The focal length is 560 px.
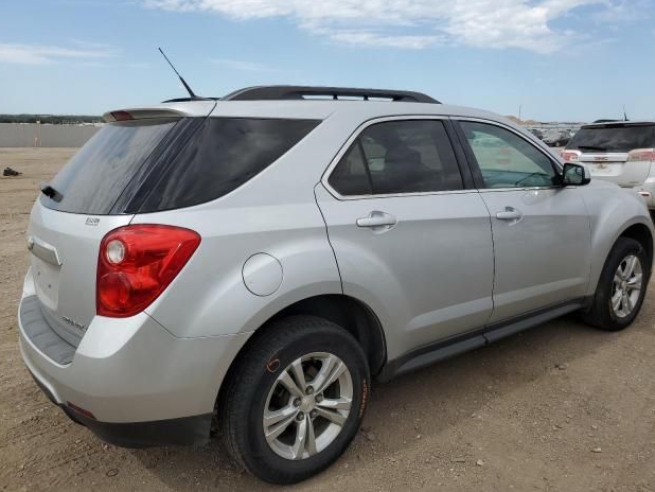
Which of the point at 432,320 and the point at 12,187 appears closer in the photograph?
the point at 432,320

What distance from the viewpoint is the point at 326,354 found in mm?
2557

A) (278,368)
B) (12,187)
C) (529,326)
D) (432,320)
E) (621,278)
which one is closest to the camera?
(278,368)

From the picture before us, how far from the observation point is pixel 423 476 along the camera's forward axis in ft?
8.77

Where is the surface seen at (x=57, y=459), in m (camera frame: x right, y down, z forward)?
(-1.33, 1.05, 2.79)

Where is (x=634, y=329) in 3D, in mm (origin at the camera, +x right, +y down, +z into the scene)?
(2469, 669, 4531)

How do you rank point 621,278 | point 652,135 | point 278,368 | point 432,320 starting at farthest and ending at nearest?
1. point 652,135
2. point 621,278
3. point 432,320
4. point 278,368

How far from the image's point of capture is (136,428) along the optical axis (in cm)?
222

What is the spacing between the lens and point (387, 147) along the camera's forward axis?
2934 millimetres

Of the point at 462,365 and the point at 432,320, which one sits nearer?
the point at 432,320

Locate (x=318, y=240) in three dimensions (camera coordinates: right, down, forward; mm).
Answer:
(-40, -26, 2483)

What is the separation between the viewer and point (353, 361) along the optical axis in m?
2.66

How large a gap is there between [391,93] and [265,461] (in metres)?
2.09

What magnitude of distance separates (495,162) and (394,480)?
2.02 m

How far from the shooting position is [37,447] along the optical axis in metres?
2.87

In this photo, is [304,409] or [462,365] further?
[462,365]

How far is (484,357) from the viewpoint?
4001 mm

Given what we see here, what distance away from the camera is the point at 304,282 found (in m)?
2.40

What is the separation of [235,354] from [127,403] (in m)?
0.44

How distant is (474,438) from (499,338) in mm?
712

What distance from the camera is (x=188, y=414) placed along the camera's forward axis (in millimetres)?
2259

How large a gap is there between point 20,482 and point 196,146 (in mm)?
1755

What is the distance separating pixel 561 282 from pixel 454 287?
1.14 m
